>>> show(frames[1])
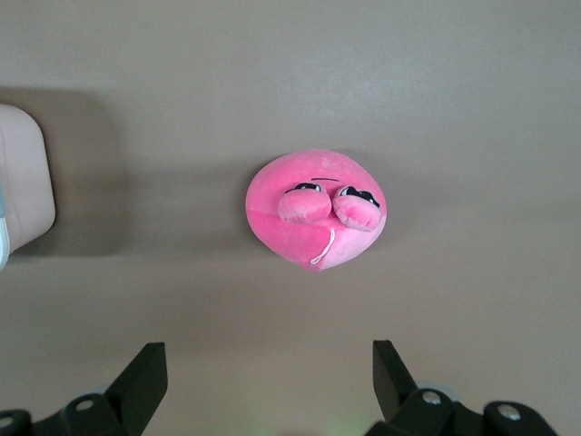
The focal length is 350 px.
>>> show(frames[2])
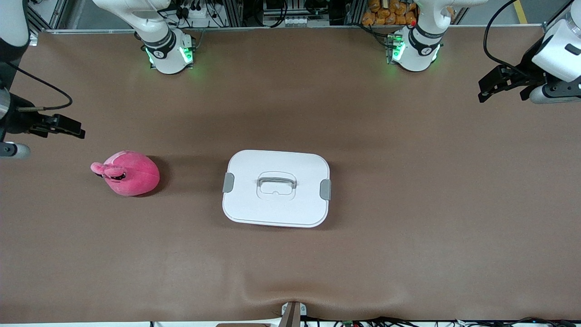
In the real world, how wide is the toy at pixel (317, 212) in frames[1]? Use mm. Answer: 161
